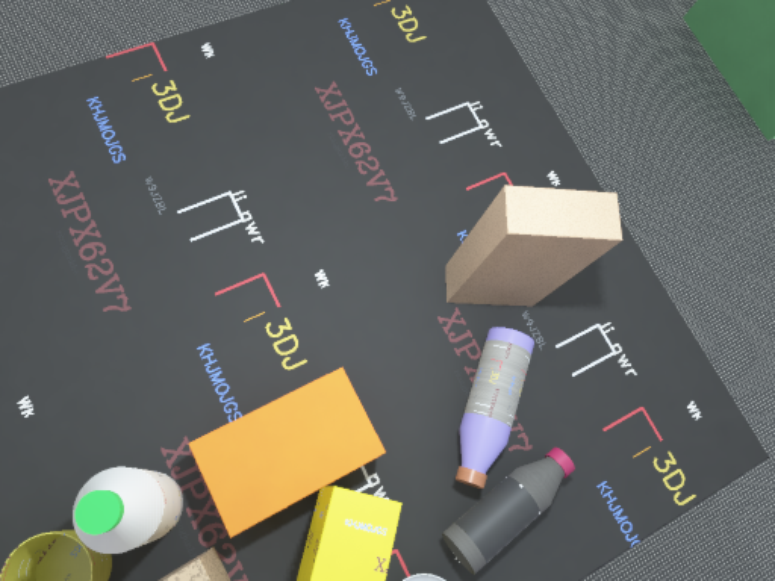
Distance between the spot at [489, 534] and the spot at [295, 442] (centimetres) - 20.8 centimeters
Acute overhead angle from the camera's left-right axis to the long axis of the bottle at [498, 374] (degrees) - 71 degrees
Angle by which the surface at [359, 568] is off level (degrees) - 0 degrees
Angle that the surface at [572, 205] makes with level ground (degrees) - 0 degrees
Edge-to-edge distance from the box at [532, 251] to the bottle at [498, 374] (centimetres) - 3.6 centimeters
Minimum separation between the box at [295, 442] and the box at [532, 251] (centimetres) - 15.3 centimeters
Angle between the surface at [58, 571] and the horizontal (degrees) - 0 degrees
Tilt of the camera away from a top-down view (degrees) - 19 degrees
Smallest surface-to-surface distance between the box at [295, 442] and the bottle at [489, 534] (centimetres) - 9.9 centimeters
